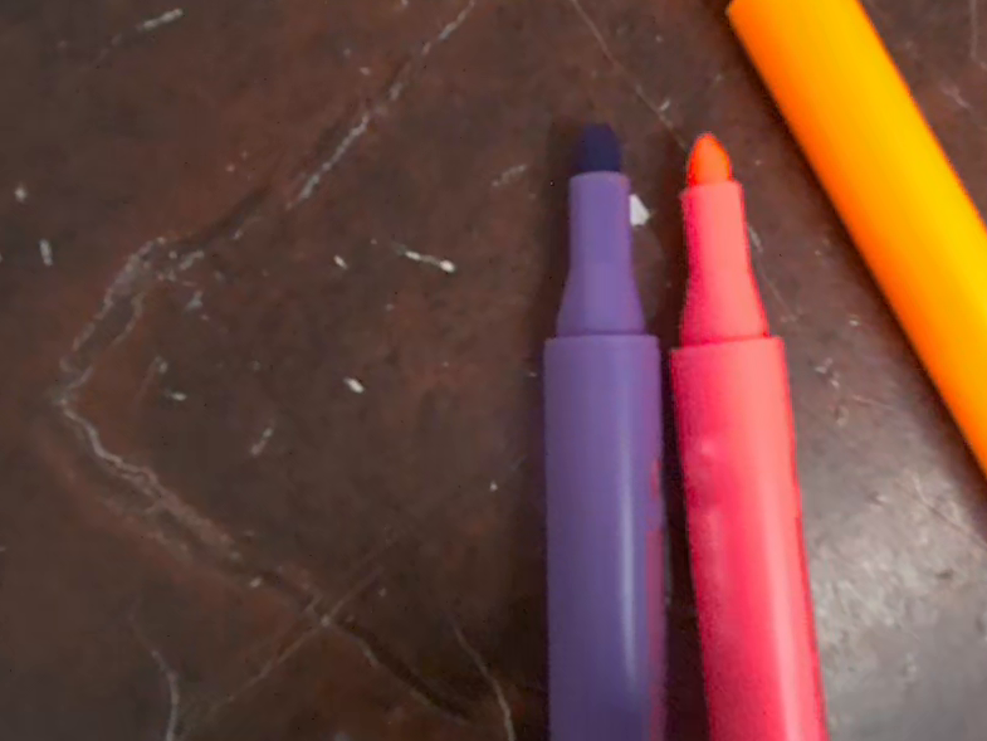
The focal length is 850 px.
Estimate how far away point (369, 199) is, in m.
0.113
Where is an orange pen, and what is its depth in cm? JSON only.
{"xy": [928, 211], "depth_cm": 11.1}
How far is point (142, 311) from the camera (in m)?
0.109
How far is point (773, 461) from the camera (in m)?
0.107
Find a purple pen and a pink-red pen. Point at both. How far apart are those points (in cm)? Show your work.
Purple pen: at (602, 527), depth ≈ 10.5 cm
Pink-red pen: at (746, 527), depth ≈ 10.7 cm
Difference in the image plane ≈ 1.8 cm
Depth difference = 10.7 − 10.5 = 0.2 cm
Straight-line distance = √(difference in the image plane² + depth difference²) = √(1.8² + 0.2²) = 1.8 cm
